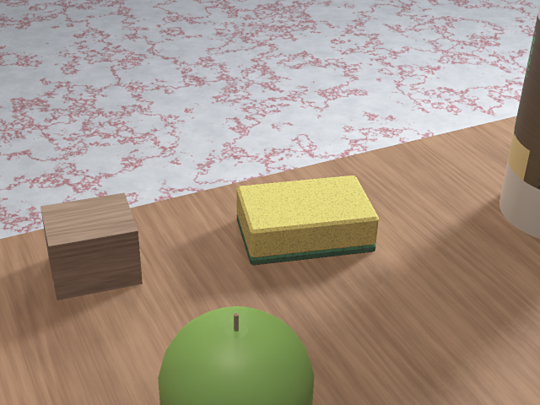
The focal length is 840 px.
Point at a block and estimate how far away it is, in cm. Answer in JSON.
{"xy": [92, 245], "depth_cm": 54.0}
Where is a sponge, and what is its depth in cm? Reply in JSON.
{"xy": [305, 219], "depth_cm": 58.4}
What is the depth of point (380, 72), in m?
2.683
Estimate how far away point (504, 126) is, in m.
0.769
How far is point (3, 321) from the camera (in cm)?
53.6
